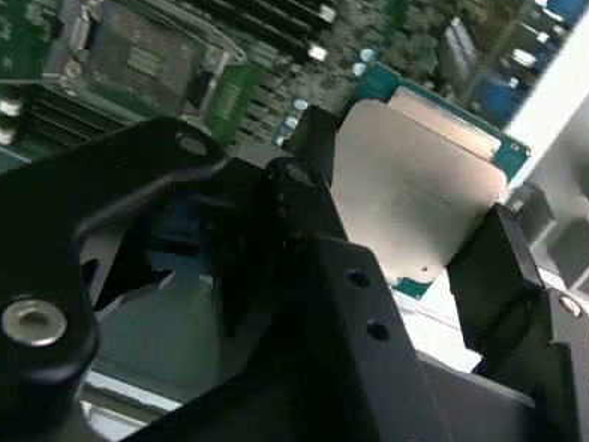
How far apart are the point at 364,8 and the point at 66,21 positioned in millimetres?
163

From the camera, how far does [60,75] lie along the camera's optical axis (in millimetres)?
362

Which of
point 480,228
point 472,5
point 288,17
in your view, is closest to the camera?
point 480,228

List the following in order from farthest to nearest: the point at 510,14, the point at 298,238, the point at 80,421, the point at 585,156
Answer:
the point at 585,156
the point at 510,14
the point at 298,238
the point at 80,421

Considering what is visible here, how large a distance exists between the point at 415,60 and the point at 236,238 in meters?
0.26

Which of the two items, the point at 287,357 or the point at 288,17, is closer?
the point at 287,357

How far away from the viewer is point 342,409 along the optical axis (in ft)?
0.22

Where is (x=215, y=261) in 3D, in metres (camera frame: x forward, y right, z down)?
(0.108, -0.014, 0.007)

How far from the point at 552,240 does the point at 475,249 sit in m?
0.29

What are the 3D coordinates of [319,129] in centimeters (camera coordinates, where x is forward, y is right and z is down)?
(13.4, 0.6, -2.1)

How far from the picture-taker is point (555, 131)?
19.2 centimetres

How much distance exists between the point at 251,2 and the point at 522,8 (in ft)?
0.53

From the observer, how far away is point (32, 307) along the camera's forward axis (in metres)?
0.07

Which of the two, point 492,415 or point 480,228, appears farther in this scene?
point 480,228

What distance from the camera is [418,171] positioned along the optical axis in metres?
0.14

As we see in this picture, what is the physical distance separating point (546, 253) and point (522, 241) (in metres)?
0.30

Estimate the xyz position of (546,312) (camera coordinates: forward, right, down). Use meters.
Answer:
(0.109, 0.048, 0.018)

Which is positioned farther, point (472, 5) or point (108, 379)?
point (108, 379)

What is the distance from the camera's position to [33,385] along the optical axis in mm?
59

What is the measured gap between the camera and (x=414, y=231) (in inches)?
5.75

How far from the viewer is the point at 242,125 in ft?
1.19

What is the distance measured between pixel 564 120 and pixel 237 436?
0.548ft

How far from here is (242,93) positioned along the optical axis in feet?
1.18
